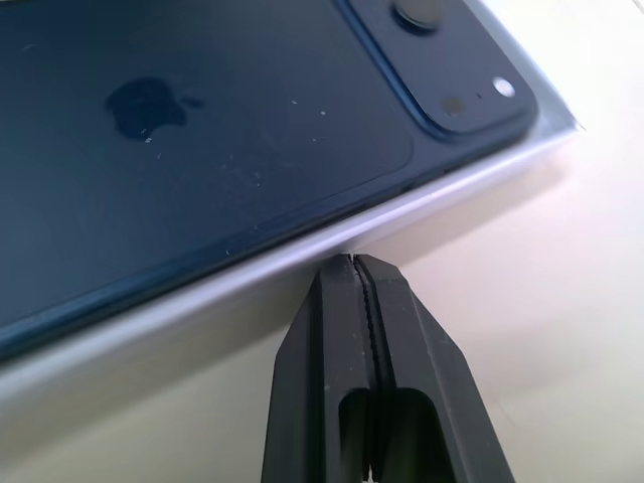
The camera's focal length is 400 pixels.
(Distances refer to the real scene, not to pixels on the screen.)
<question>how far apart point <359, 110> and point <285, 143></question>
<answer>2.1 centimeters</answer>
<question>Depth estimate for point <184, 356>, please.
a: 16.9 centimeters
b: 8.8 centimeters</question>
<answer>b</answer>
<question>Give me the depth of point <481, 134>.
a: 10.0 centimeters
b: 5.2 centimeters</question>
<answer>a</answer>
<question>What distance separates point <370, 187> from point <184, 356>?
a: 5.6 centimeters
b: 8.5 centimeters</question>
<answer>a</answer>
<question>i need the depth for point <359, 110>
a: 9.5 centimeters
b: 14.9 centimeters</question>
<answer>a</answer>
